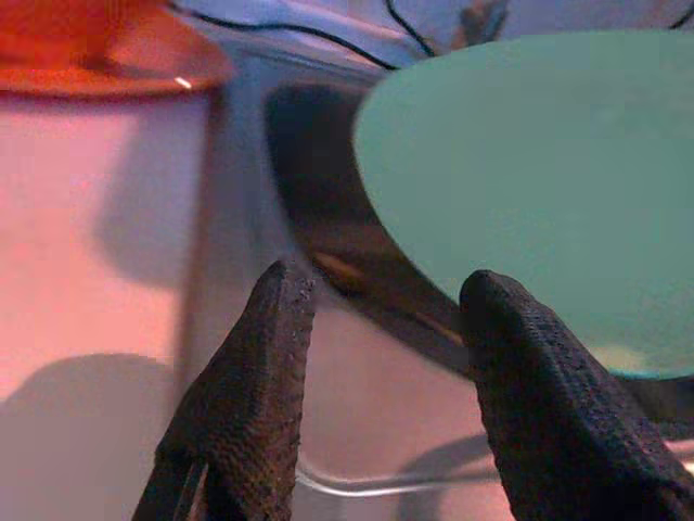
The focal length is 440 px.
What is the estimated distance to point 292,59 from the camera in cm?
40.7

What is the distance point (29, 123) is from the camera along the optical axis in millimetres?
197

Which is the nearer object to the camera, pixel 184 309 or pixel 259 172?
pixel 184 309

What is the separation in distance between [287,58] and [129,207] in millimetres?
294

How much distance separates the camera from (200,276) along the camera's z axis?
0.15 metres

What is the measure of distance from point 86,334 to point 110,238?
45 millimetres

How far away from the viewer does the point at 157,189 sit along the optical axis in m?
0.18

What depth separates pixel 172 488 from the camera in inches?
2.11

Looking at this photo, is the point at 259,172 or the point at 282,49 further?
the point at 282,49

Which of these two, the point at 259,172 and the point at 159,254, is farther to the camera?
the point at 259,172

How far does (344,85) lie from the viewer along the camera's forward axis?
41.0 cm

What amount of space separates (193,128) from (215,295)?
138mm

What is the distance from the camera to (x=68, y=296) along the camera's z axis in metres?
0.13

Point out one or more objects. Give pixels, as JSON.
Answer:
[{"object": "plate", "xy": [541, 185]}]

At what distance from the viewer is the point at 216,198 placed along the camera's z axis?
0.20m

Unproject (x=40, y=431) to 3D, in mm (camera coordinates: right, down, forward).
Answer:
(-68, 38, 98)

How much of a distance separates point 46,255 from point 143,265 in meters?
0.03

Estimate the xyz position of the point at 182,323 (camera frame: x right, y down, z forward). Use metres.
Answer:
(-0.049, 0.018, 0.133)
